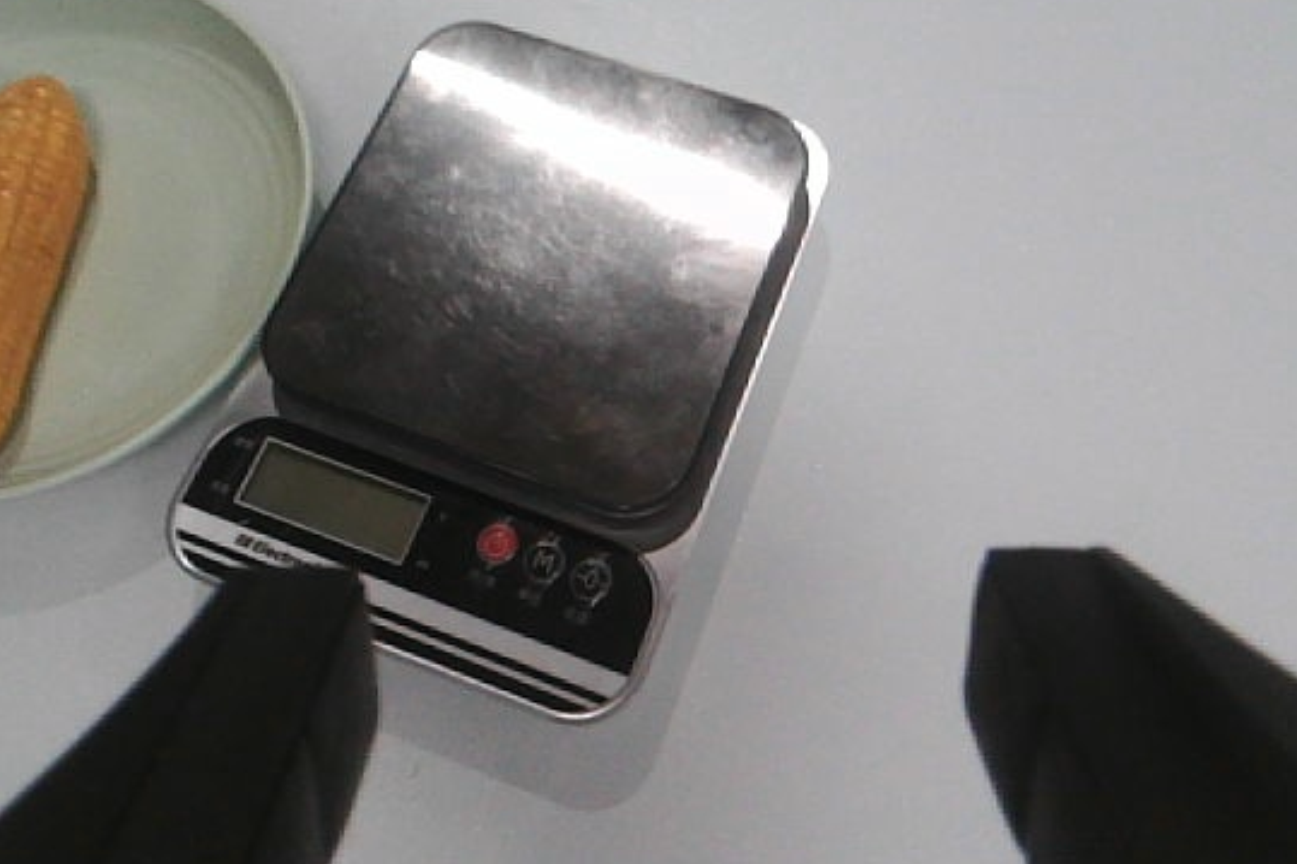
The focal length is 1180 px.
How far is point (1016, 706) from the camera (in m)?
0.11
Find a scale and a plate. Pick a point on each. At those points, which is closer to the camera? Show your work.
Scale: pixel (484, 410), depth ≈ 34.3 cm
Plate: pixel (200, 150), depth ≈ 42.1 cm
Compare the depths: 34.3 < 42.1
Closer: scale
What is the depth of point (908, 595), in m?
0.36
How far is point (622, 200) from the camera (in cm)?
37.2
